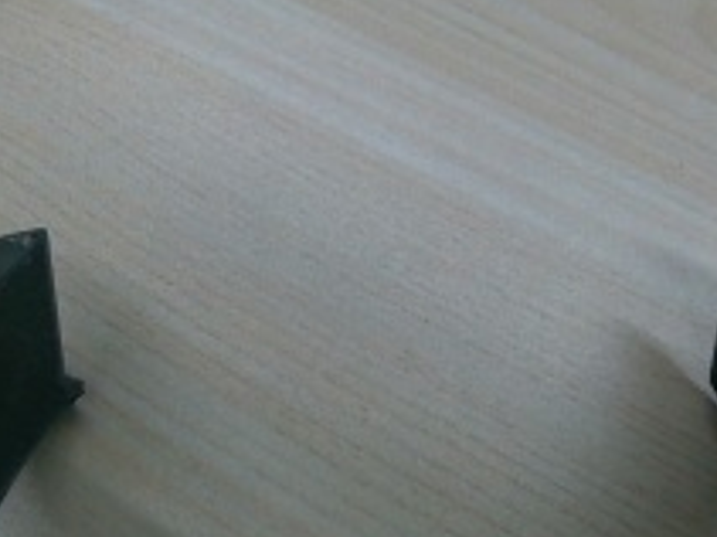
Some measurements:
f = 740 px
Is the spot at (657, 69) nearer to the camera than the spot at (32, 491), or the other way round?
spot at (32, 491)
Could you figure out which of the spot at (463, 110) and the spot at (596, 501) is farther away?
spot at (463, 110)
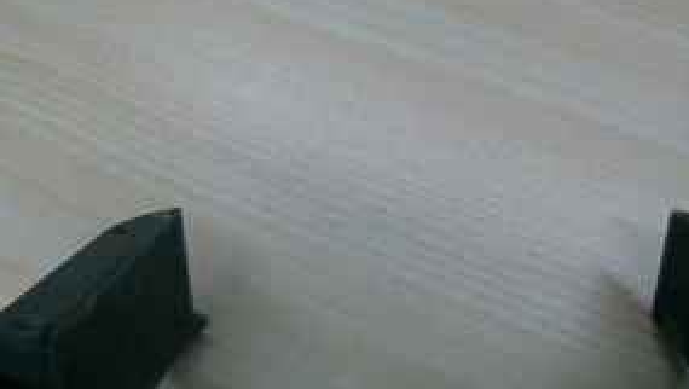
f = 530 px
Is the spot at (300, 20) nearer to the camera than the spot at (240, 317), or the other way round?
spot at (240, 317)
